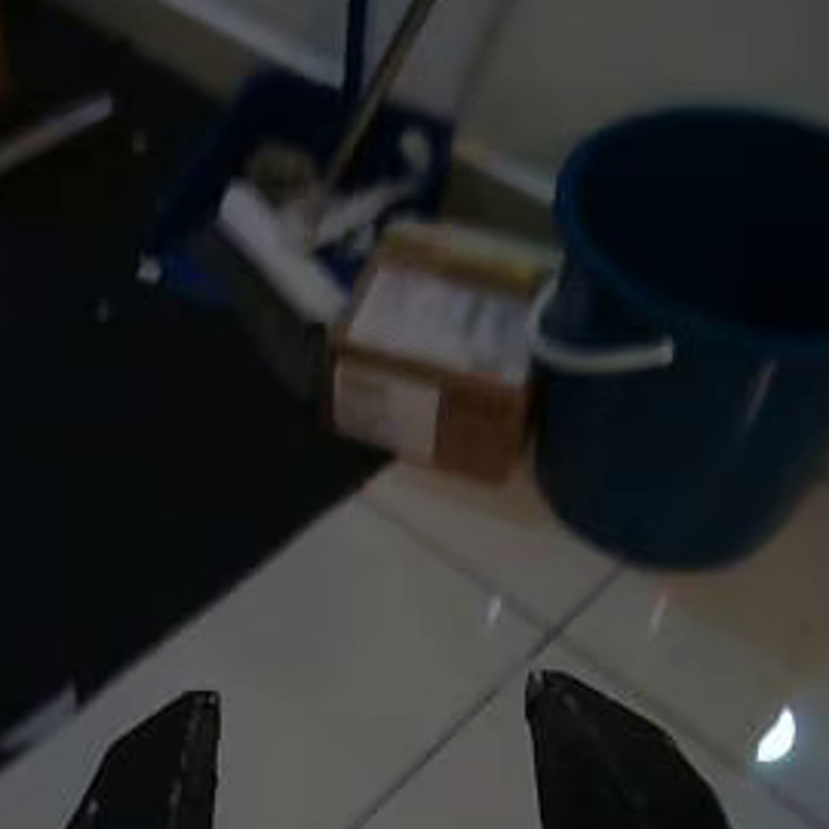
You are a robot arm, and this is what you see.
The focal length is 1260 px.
Question: In the real world, how wide is the small carton?
(A) 15 cm
(B) 7 cm
Answer: A

